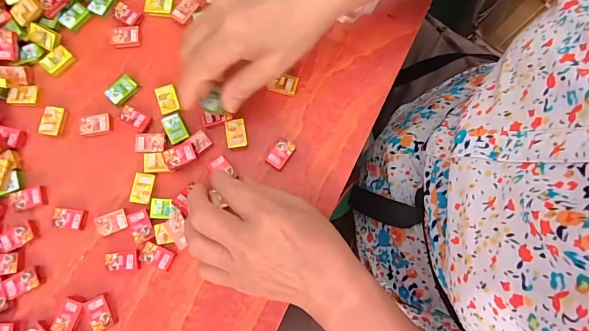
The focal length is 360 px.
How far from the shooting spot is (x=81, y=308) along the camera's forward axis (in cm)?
28.1

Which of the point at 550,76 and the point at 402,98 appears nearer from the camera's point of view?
the point at 550,76

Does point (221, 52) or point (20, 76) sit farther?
point (20, 76)

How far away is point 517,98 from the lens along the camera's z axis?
9.52 inches

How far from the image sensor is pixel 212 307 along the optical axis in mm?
292

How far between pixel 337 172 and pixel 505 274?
0.491 feet

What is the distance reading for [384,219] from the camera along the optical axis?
34.7cm

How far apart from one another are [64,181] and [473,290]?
327mm

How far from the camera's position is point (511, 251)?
20.5 cm

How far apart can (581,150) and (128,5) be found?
373 mm

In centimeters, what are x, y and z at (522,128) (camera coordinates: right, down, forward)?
(14.5, -2.3, 23.0)

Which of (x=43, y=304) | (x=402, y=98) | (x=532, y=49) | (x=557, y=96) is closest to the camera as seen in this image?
(x=557, y=96)

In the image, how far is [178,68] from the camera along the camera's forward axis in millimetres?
326

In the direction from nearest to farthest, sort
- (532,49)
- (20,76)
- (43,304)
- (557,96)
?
(557,96) < (532,49) < (43,304) < (20,76)

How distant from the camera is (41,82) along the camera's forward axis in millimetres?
325

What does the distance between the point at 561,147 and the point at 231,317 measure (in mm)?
255

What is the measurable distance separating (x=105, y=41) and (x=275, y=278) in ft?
0.877

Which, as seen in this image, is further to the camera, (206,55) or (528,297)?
(206,55)

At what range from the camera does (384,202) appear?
0.350 meters

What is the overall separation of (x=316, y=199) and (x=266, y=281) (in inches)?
3.41

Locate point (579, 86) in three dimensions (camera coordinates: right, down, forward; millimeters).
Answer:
(159, -44, 201)

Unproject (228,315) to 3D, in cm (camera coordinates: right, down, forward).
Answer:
(-5.3, 12.1, 29.1)

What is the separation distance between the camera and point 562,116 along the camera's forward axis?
209mm
